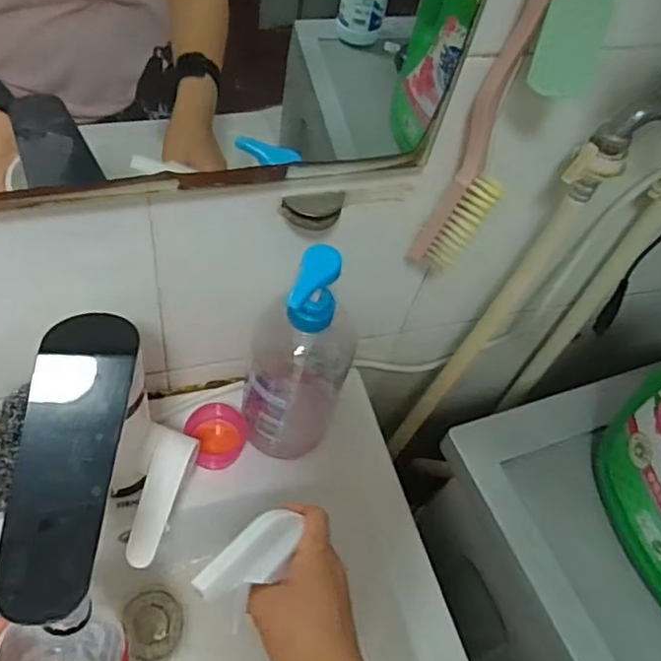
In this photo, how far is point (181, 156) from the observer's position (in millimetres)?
621

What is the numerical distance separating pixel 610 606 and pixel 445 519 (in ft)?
0.503

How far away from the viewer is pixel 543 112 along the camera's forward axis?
0.446 metres

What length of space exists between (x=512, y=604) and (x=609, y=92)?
1.347ft

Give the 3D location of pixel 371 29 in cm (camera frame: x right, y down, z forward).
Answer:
(6.0, -44.5, 85.9)

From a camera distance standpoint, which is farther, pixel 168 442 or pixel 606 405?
pixel 606 405

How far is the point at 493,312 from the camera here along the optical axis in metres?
0.595

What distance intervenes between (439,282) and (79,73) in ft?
1.954

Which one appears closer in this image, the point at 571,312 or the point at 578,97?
the point at 578,97

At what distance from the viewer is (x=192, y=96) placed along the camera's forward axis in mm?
640

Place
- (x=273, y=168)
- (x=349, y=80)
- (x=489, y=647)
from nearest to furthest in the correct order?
(x=273, y=168), (x=489, y=647), (x=349, y=80)

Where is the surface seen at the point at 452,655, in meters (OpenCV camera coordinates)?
(0.097, 0.263, 0.530)

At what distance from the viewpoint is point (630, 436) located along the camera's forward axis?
51.3 cm

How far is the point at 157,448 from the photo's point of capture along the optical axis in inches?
19.44

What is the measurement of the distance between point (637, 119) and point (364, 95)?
1.806 feet

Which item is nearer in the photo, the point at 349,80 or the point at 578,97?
the point at 578,97

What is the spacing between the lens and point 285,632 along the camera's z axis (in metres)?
0.401

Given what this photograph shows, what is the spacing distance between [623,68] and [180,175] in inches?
12.52

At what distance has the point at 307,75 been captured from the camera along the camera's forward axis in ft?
2.773

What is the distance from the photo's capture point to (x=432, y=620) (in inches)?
21.35

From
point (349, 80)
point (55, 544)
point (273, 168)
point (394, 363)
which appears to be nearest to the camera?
point (55, 544)

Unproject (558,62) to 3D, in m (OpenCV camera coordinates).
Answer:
(0.136, -0.162, 0.363)

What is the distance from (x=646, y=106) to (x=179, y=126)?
43.6cm
